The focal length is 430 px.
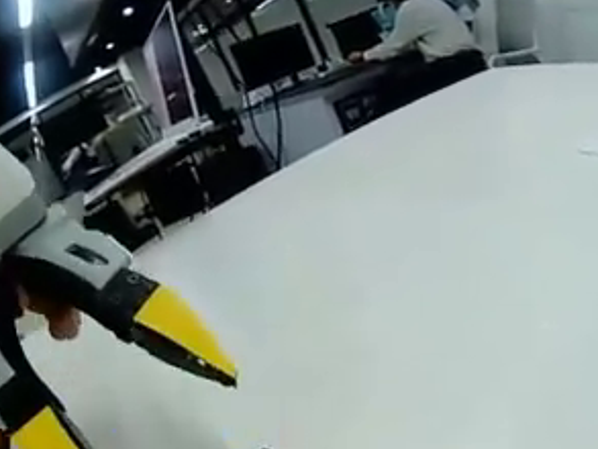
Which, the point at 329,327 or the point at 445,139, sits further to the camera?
the point at 445,139

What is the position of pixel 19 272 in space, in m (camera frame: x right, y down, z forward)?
(-0.136, 0.018, 0.179)

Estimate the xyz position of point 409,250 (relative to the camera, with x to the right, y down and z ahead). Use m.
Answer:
(0.083, 0.017, 0.319)

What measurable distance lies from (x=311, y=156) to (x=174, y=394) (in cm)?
53.2

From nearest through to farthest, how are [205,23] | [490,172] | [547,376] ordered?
[547,376] < [490,172] < [205,23]

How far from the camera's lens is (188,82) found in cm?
73.3

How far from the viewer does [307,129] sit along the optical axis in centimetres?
222.2

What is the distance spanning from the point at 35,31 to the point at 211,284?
13.717 ft

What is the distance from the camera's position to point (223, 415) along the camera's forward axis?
0.223m

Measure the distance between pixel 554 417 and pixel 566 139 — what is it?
0.373m

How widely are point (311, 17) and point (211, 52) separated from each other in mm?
1338

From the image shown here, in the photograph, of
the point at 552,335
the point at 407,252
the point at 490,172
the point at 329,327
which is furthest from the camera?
the point at 490,172

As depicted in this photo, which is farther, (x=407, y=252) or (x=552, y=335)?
(x=407, y=252)

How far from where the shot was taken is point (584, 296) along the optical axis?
0.650 feet

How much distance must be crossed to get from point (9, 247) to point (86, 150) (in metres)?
3.846

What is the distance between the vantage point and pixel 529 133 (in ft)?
1.532

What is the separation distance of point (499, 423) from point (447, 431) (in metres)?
0.023

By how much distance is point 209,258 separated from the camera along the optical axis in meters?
0.467

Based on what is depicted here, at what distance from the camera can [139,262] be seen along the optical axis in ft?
1.863

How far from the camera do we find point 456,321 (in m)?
0.225

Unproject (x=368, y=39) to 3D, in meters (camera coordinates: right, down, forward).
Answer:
(0.544, -1.446, 3.112)

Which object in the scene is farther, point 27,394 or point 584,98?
point 584,98

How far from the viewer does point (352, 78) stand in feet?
6.688
